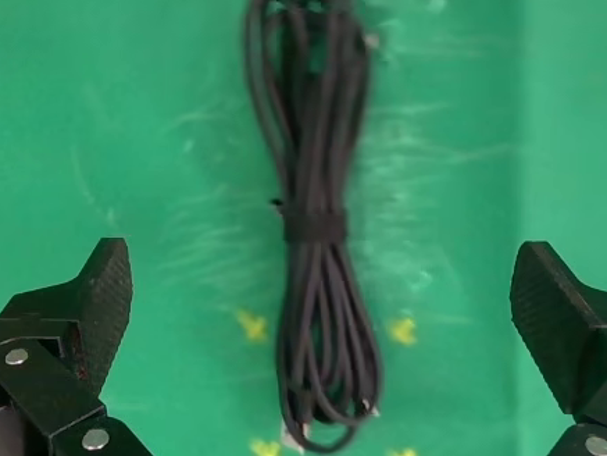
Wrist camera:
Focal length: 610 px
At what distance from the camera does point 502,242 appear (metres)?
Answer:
0.243 m
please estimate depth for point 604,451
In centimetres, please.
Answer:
8.4 cm
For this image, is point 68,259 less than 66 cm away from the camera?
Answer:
yes
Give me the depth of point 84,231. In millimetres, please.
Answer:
266 mm
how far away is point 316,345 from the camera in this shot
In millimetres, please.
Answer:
247 mm
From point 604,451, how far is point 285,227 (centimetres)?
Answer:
16.7 cm
